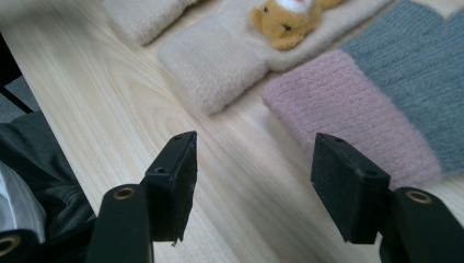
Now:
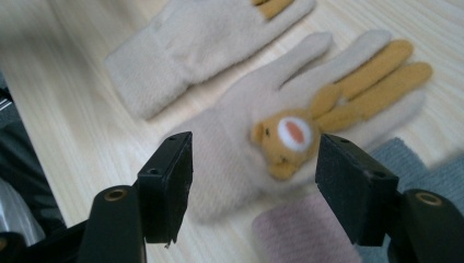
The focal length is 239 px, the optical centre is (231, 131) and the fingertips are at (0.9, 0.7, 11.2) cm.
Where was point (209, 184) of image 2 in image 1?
[211, 66]
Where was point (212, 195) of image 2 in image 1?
[216, 74]
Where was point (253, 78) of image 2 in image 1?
out of view
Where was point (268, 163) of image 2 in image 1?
[271, 40]
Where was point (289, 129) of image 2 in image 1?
out of view
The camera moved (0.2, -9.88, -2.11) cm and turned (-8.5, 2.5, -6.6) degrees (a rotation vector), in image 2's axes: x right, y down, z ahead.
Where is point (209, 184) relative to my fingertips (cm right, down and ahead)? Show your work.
In image 1: (211, 66)
Lens distortion: small
Without the rotation = (211, 66) rotated by (8.5, -2.5, 6.6) degrees = (209, 23)
Parallax in y = 23 - 184 = -161 px
Pixels from centre = 23 - 131 = -108 px
Depth = (focal length * move down - pixels from centre * move ahead) / parallax = (239 * (-9.88) - (-108) * (-2.11)) / (-161) = (-2361.32 - 227.88) / (-161) = -2589.2 / (-161) = 16.1 cm
Right of the camera = (x - centre x) * depth / focal length = (209 - 231) * 16.1 / 239 = -1.5 cm
Down from the camera = (y - centre y) * depth / focal length = (184 - 131) * 16.1 / 239 = 3.6 cm
From the fingertips = (right, down, depth) - fingertips = (-1.5, 3.6, 16.1) - (0.9, 0.7, 11.2) = (-2.4, 2.9, 4.9) cm
Between the fingers? no
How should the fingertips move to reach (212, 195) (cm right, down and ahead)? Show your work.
In image 1: (216, 74)
Lens distortion: small
Without the rotation = (216, 74) rotated by (8.5, -2.5, 6.6) degrees = (214, 33)
Parallax in y = 33 - 195 = -162 px
Pixels from centre = 33 - 131 = -98 px
Depth = (focal length * move down - pixels from centre * move ahead) / parallax = (239 * (-9.88) - (-98) * (-2.11)) / (-162) = (-2361.32 - 206.78) / (-162) = -2568.1 / (-162) = 15.9 cm
Right of the camera = (x - centre x) * depth / focal length = (212 - 231) * 15.9 / 239 = -1.3 cm
Down from the camera = (y - centre y) * depth / focal length = (195 - 131) * 15.9 / 239 = 4.3 cm
From the fingertips = (right, down, depth) - fingertips = (-1.3, 4.3, 15.9) - (0.9, 0.7, 11.2) = (-2.2, 3.6, 4.7) cm
Between the fingers? no
